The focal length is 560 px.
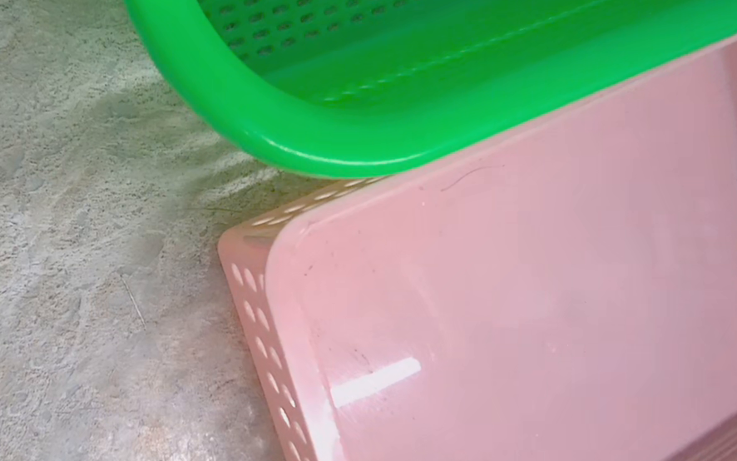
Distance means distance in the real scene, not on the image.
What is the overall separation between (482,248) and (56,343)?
20.3 centimetres

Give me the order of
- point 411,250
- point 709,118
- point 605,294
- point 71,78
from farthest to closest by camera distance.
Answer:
point 709,118
point 605,294
point 411,250
point 71,78

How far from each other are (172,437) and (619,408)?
24.6cm

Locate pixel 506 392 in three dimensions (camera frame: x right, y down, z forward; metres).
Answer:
(0.061, 0.075, 0.316)

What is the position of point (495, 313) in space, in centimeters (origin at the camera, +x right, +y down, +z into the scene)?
(5.5, 3.8, 30.9)

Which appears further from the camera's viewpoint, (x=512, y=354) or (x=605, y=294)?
(x=605, y=294)

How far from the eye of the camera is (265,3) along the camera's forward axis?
23.2 cm

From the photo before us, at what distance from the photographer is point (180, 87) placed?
0.129m

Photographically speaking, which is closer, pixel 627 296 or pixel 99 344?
pixel 99 344

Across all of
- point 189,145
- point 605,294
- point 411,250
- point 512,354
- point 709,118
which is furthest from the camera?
point 709,118

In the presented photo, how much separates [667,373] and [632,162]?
11.1cm

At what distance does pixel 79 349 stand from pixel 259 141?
0.123 meters

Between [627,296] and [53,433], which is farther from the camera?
[627,296]

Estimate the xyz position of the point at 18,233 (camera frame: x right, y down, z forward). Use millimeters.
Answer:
(-130, 2, 183)

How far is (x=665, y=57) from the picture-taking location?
0.203m

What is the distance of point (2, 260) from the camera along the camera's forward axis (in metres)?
0.181

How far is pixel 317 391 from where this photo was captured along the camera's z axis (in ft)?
0.543

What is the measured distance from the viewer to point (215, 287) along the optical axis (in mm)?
229

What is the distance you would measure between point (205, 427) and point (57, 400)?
6.3cm

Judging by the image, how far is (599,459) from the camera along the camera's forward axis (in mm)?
353

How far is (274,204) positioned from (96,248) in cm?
7.8

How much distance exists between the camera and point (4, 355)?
0.182 m

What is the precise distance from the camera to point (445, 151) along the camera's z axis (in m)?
0.168
